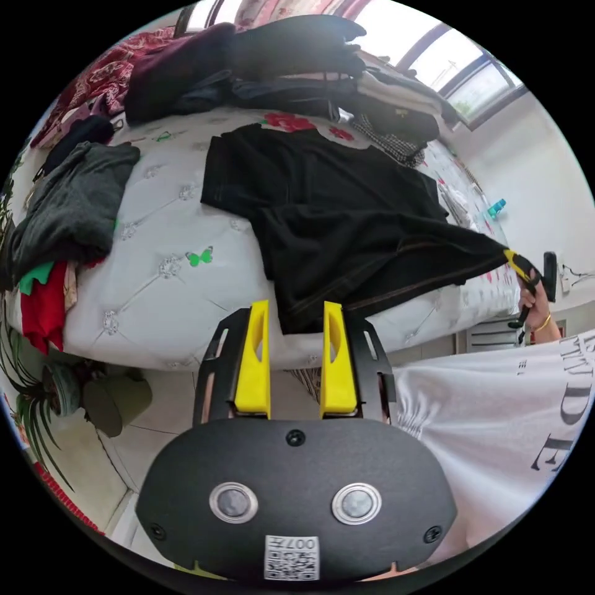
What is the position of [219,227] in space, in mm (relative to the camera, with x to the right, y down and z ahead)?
(-109, -102, 210)

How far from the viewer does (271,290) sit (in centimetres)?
21.0

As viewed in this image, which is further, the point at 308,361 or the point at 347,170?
the point at 347,170

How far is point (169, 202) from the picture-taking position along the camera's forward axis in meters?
0.194

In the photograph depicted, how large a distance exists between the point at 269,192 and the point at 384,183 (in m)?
0.269

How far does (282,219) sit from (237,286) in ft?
0.364

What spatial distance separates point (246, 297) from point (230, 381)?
5.58 inches

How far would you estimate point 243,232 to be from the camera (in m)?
0.218

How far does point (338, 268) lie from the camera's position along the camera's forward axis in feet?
0.757

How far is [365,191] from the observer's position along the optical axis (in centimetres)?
28.9

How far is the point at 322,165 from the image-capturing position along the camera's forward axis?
0.271 meters

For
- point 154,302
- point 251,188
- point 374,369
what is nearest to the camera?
point 374,369

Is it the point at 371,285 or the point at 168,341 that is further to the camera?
the point at 371,285

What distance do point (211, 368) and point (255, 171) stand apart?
0.957 feet

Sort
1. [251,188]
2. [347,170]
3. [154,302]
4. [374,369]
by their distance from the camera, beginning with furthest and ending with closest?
[347,170] > [251,188] > [154,302] > [374,369]

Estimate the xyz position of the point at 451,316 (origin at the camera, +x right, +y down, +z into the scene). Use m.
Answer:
(0.357, 0.033, 0.314)

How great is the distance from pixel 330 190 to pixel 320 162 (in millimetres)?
80

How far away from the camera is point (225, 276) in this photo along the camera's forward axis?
19.8 cm

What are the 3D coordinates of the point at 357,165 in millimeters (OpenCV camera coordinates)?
(129, -300, 301)

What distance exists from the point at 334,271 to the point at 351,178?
0.220 metres

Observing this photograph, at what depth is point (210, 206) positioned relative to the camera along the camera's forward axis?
8.33 inches

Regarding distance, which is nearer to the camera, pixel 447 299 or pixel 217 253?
pixel 217 253

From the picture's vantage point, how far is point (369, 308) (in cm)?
24.0
